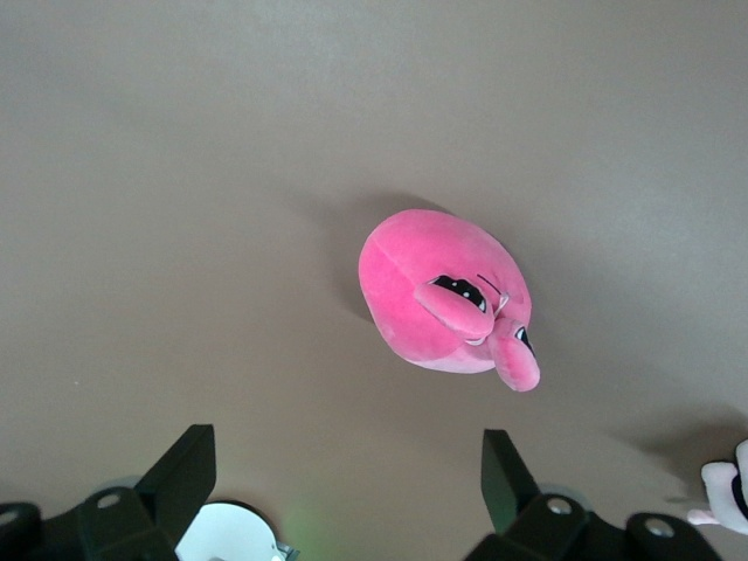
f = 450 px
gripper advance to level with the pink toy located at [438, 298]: 185 mm
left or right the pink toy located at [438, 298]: Right
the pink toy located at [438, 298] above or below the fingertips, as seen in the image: Above
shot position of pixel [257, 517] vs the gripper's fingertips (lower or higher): Lower
